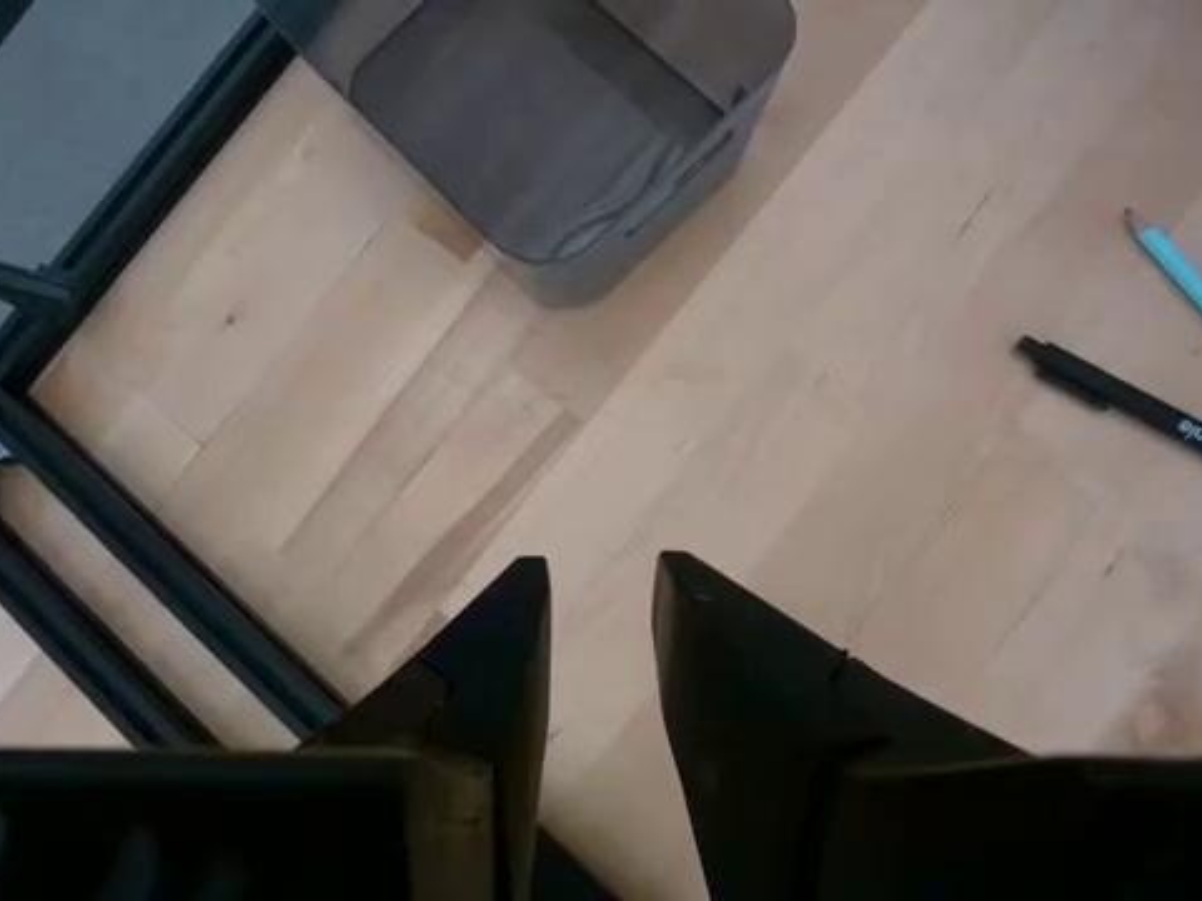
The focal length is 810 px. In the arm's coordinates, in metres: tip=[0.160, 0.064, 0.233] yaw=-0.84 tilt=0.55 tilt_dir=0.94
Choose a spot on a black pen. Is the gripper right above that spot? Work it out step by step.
Black pen: pixel (1068, 371)
Where the gripper would land: (610, 610)
Gap right in the image ≈ 0.185 m
Gap up in the image ≈ 0.093 m
Image right, in the arm's axes = (cos(yaw), sin(yaw)) = (cos(-0.84), sin(-0.84)) = (0.667, -0.745)
Image up, in the arm's axes = (-sin(yaw), cos(yaw)) = (0.745, 0.667)
Move = gap right × image right + gap up × image up = 0.185 × (0.667, -0.745) + 0.093 × (0.745, 0.667) = (0.193, -0.076) m
Goal = tip + move = (0.160, 0.064) + (0.193, -0.076) = (0.353, -0.012) m
Length of the move = √(0.193² + (-0.076)²) = 0.207 m
Lined up (within 0.02 m)? 0.207 ≥ 0.02, so no
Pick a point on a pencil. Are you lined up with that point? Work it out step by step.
Pencil: pixel (1200, 291)
Where the gripper would land: (610, 610)
Gap right in the image ≈ 0.239 m
Gap up in the image ≈ 0.124 m
Image right, in the arm's axes = (cos(yaw), sin(yaw)) = (cos(-0.84), sin(-0.84)) = (0.667, -0.745)
Image up, in the arm's axes = (-sin(yaw), cos(yaw)) = (0.745, 0.667)
Move = gap right × image right + gap up × image up = 0.239 × (0.667, -0.745) + 0.124 × (0.745, 0.667) = (0.252, -0.095) m
Goal = tip + move = (0.160, 0.064) + (0.252, -0.095) = (0.412, -0.031) m
Length of the move = √(0.252² + (-0.095)²) = 0.269 m
Lined up (within 0.02 m)? 0.269 ≥ 0.02, so no
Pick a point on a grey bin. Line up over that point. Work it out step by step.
Grey bin: pixel (567, 108)
Where the gripper would land: (610, 610)
Gap right in the image ≈ -0.015 m
Gap up in the image ≈ 0.234 m
Image right, in the arm's axes = (cos(yaw), sin(yaw)) = (cos(-0.84), sin(-0.84)) = (0.667, -0.745)
Image up, in the arm's axes = (-sin(yaw), cos(yaw)) = (0.745, 0.667)
Move = gap right × image right + gap up × image up = -0.015 × (0.667, -0.745) + 0.234 × (0.745, 0.667) = (0.164, 0.167) m
Goal = tip + move = (0.160, 0.064) + (0.164, 0.167) = (0.324, 0.231) m
Length of the move = √(0.164² + 0.167²) = 0.234 m
Lined up before the move (within 0.02 m)? 0.234 ≥ 0.02, so no
